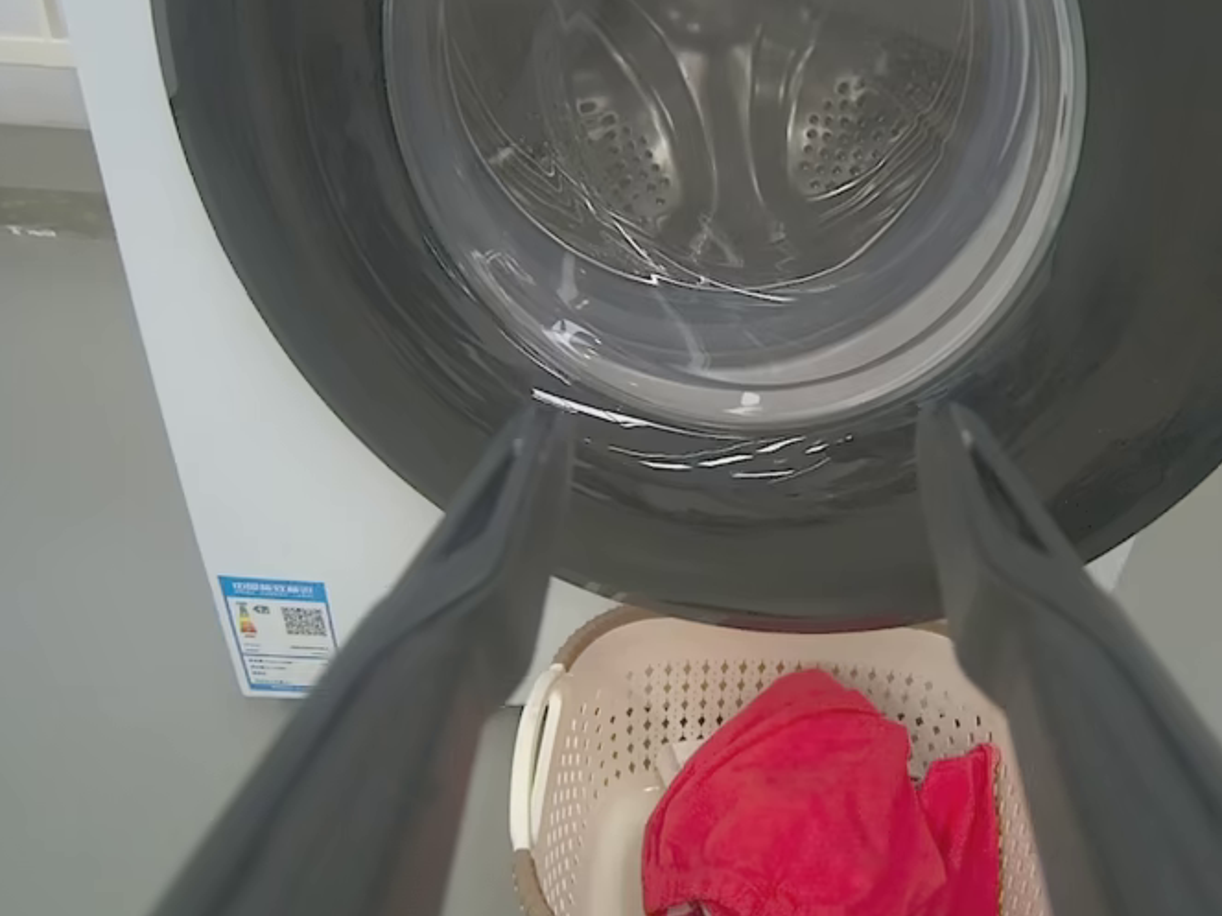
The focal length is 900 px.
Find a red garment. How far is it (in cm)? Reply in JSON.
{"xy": [819, 872], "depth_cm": 47.5}
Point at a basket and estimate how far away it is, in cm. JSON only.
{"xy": [646, 682], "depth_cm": 61.5}
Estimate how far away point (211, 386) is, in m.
0.521
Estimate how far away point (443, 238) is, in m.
0.477
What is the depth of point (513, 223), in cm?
49.8
